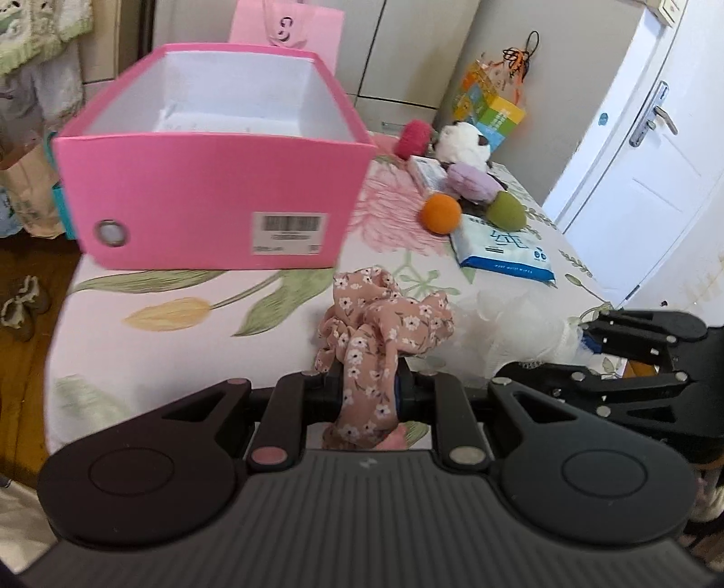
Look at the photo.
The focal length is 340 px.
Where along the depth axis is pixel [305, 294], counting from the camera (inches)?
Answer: 9.6 in
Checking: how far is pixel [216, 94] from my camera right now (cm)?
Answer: 36.3 cm
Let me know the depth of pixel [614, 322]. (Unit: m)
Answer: 0.185 m
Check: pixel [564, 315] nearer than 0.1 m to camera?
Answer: no
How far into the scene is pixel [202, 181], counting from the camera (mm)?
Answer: 175 mm
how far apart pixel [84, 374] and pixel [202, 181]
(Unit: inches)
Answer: 5.6 in
